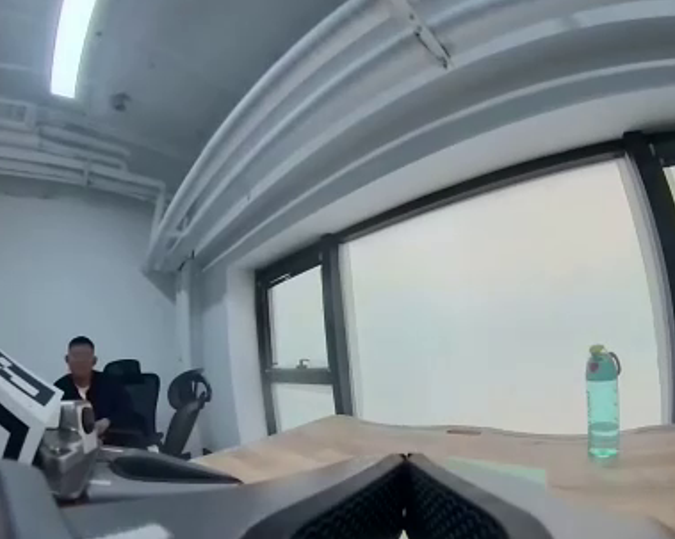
| camera-to-spot at pixel (526, 225) distance | 970 mm |
| camera-to-spot at pixel (510, 212) distance | 1031 mm |
| camera-to-spot at pixel (497, 121) distance | 813 mm |
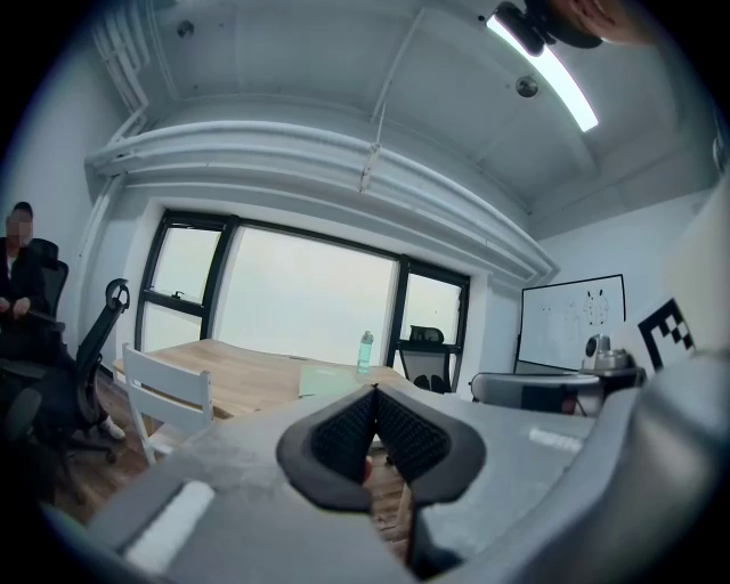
| camera-to-spot at pixel (488, 285) distance | 1647 mm |
| camera-to-spot at pixel (446, 286) distance | 1849 mm |
| camera-to-spot at pixel (277, 155) distance | 850 mm |
